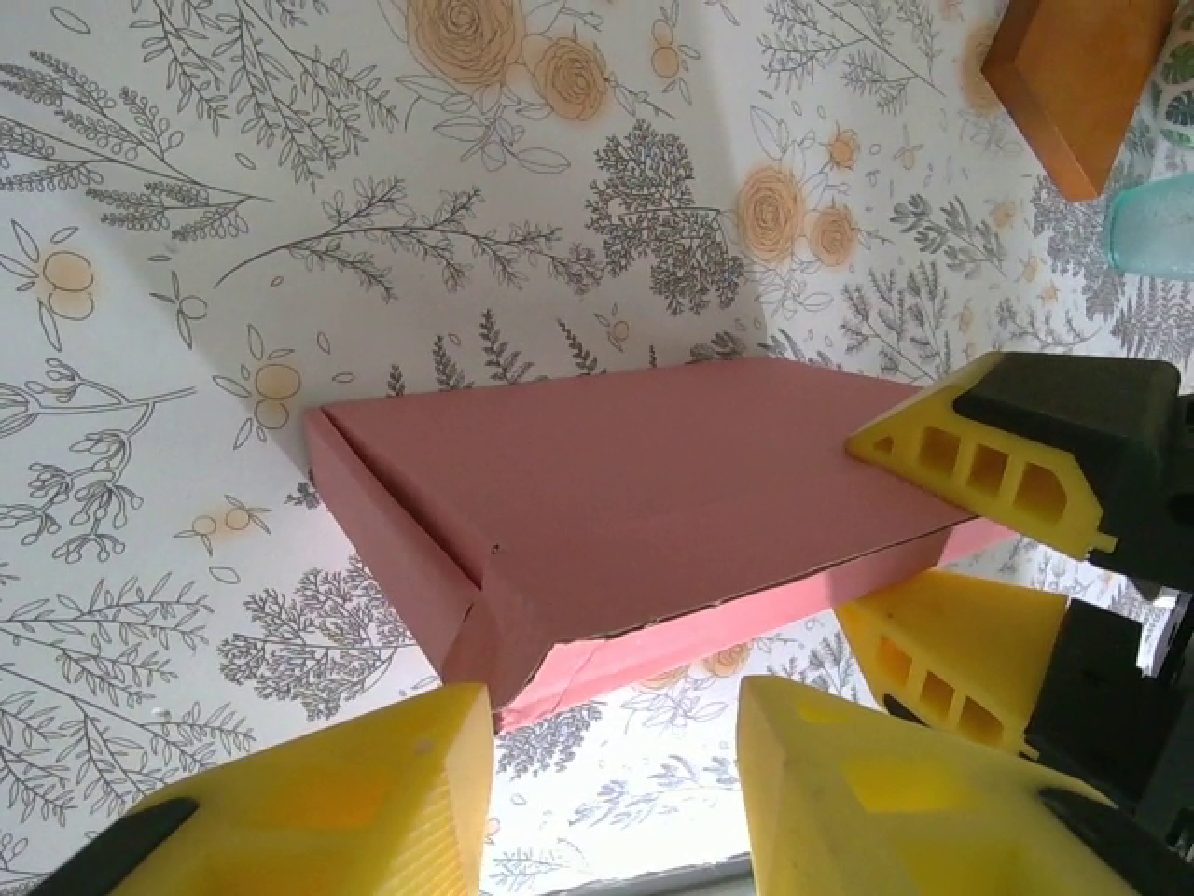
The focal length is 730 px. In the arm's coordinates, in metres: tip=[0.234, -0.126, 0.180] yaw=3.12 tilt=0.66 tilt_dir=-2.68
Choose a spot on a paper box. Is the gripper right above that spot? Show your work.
Paper box: at (583, 536)
Spot straight below the gripper: (517, 641)
Gap right in the image ~ 0.022 m
Gap up in the image ~ 0.009 m
Image right, in the arm's axes = (cos(yaw), sin(yaw)) = (cos(3.12), sin(3.12)) = (-1.000, 0.022)
Image up, in the arm's axes = (-sin(yaw), cos(yaw)) = (-0.022, -1.000)
Move = gap right * image right + gap up * image up = 0.022 * (-1.000, 0.022) + 0.009 * (-0.022, -1.000) = (-0.022, -0.009) m
New position = tip + move = (0.234, -0.126) + (-0.022, -0.009) = (0.212, -0.135) m
Distance to move = sqrt((-0.022)**2 + (-0.009)**2) = 0.024 m
Lined up (within 0.02 m)? 0.024 >= 0.02, so no
